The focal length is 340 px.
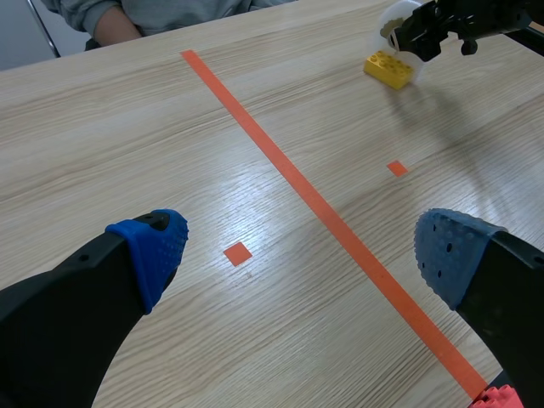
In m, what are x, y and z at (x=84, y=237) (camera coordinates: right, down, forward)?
(-0.181, 0.026, 0.315)

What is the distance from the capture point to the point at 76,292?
2.84 inches

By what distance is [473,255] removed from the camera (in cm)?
8.7

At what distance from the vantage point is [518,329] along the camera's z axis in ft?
0.254

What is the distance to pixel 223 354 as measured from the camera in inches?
10.53

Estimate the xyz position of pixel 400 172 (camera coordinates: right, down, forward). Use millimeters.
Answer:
(148, -44, 394)

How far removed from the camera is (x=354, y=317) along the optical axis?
293 millimetres

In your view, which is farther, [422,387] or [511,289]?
[422,387]

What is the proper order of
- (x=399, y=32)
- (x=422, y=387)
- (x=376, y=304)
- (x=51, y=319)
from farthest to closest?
1. (x=399, y=32)
2. (x=376, y=304)
3. (x=422, y=387)
4. (x=51, y=319)

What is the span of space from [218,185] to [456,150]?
30.2 centimetres

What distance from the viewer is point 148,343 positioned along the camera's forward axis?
10.53 inches

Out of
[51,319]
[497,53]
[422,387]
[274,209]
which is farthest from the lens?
[497,53]

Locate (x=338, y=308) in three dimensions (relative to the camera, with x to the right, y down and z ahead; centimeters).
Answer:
(5.6, 8.7, 29.6)

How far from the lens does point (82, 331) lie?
7.4 cm

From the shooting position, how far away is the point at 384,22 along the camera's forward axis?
0.470m

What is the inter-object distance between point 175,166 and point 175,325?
0.176 metres

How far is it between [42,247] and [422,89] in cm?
51.7

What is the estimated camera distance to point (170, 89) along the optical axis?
0.444 metres

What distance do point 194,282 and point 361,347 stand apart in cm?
15.4

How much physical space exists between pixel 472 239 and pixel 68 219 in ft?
1.140

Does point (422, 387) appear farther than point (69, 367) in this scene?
Yes

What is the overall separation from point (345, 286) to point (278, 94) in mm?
278

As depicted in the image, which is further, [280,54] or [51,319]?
[280,54]
